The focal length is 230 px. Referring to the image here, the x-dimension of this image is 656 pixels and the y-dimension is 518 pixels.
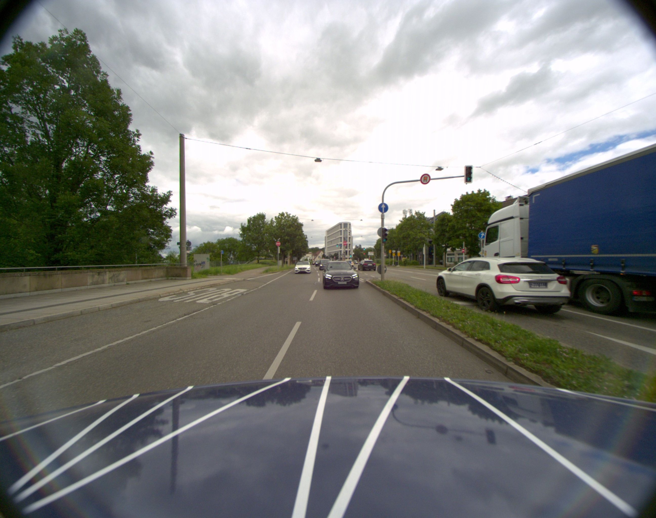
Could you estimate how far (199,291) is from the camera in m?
12.1

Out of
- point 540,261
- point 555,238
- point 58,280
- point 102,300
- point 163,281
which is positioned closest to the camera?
point 555,238

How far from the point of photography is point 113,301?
28.3 ft

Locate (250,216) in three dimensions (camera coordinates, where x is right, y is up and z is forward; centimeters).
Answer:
(-2028, 1149, 5937)

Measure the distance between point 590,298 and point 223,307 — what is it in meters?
10.1

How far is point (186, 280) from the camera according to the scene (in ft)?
51.6

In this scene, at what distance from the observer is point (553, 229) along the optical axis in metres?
7.40

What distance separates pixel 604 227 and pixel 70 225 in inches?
828

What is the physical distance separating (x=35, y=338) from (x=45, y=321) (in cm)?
107

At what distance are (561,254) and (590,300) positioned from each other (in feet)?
11.3

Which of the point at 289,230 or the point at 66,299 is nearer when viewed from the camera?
the point at 66,299

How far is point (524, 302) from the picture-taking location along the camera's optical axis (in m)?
4.94

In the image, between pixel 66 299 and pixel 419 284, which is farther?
pixel 419 284

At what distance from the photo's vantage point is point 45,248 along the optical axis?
1135 cm

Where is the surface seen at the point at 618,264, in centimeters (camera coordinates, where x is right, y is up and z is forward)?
(715, -9, 569)

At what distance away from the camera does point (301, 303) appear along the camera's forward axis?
8944mm

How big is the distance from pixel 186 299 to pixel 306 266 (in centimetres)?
1643

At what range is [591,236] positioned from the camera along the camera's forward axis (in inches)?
247

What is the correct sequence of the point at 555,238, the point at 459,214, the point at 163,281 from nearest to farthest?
the point at 555,238
the point at 163,281
the point at 459,214

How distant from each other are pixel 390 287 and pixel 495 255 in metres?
4.81

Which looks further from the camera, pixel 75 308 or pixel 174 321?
pixel 75 308

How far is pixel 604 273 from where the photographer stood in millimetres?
5985

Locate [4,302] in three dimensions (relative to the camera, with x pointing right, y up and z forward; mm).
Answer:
(-11327, -1430, 8025)
